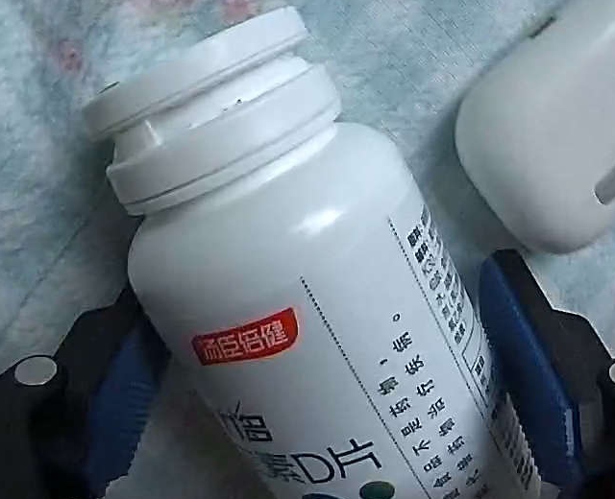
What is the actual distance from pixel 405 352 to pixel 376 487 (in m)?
0.024

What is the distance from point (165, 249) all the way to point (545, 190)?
0.059 m

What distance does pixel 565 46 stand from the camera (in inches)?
3.28

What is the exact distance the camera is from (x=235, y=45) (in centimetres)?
6.9

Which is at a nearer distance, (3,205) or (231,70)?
(231,70)

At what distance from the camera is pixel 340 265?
0.074m

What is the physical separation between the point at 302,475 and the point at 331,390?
2.0 centimetres

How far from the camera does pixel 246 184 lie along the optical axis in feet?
0.242

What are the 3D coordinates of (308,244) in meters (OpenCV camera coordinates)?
(0.000, -0.001, 0.073)

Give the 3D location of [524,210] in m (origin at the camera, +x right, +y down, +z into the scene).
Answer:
(0.035, -0.005, 0.093)

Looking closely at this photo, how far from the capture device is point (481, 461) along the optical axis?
0.091m

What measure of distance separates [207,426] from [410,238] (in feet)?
0.208

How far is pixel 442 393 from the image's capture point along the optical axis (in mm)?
85

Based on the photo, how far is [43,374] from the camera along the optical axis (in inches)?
3.11

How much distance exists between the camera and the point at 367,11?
0.279 ft

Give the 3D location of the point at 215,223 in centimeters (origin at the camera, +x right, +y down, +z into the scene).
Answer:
(-1.2, -0.3, 7.4)

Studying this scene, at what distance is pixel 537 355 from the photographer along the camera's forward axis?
0.276 feet

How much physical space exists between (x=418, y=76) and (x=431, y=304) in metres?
0.036

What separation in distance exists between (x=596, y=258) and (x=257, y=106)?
0.247 ft

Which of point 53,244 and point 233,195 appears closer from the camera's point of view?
point 233,195

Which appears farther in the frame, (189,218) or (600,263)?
(600,263)
